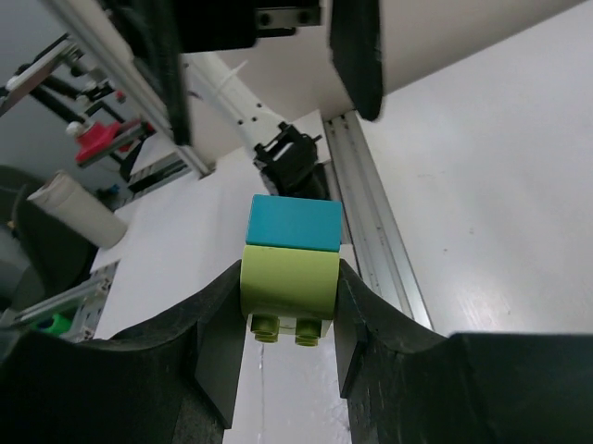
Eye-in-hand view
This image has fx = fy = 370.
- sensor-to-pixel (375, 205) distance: 56 cm
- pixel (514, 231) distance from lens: 42 cm
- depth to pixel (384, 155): 61 cm
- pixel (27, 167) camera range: 230 cm
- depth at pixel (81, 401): 4 cm
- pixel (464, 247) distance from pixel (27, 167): 273 cm
